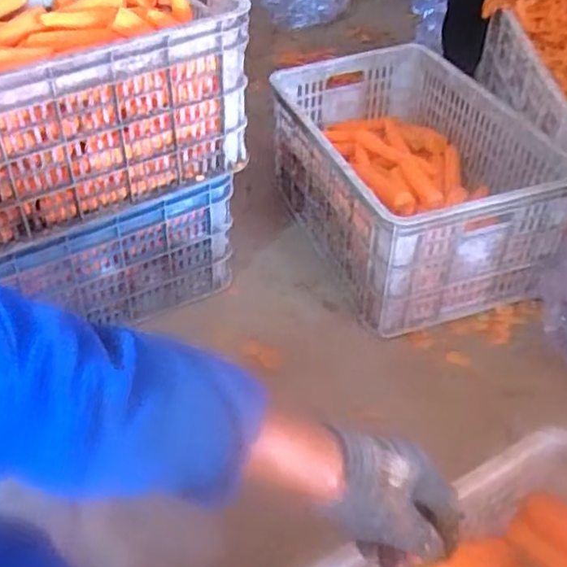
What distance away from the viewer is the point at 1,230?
0.855 meters

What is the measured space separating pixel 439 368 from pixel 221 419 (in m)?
0.728

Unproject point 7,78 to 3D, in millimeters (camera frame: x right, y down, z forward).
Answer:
(-341, -253, 729)

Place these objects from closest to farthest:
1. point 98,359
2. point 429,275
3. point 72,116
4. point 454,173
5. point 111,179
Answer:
point 98,359
point 72,116
point 111,179
point 429,275
point 454,173

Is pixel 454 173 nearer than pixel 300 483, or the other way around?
pixel 300 483

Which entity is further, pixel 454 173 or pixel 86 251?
pixel 454 173

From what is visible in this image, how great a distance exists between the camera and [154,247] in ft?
3.471

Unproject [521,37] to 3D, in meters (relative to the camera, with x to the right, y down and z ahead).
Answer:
(0.473, -0.495, 1.297)

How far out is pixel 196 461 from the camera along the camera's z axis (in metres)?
0.452

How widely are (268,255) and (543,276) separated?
0.484m

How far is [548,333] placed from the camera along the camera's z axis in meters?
1.113

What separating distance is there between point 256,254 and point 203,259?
15.7cm

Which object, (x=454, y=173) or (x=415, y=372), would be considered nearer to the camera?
(x=415, y=372)

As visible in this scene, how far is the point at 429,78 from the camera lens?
1.362 meters

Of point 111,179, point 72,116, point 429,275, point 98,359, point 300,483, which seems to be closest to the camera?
point 98,359

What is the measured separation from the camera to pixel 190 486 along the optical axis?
1.486ft

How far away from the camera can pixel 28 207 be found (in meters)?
0.863

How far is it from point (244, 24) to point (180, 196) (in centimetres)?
28.8

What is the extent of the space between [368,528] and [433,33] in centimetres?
164.3

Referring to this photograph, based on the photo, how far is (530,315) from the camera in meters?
1.188

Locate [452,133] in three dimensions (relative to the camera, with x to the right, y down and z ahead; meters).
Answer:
(0.347, -0.316, 1.351)

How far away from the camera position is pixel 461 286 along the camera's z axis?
3.728 feet

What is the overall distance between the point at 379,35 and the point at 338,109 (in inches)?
25.62
